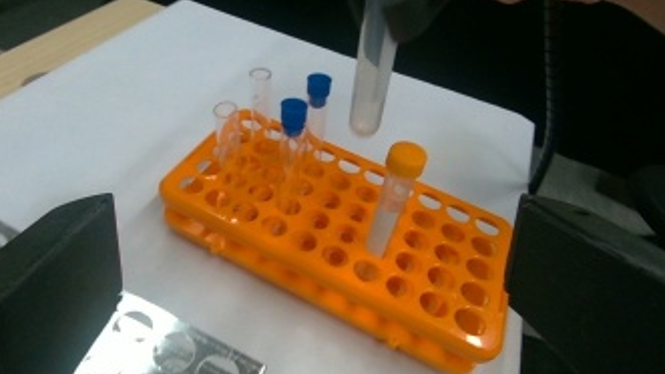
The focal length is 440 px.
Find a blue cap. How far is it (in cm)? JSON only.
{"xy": [296, 107], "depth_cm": 25.5}
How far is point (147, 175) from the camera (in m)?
0.38
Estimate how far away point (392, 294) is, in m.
0.29
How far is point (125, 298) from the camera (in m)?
0.22
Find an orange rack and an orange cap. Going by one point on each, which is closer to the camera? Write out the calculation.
Orange rack: pixel (422, 296), depth ≈ 27.7 cm
Orange cap: pixel (406, 155), depth ≈ 23.6 cm
Depths: 23.6 < 27.7
Closer: orange cap
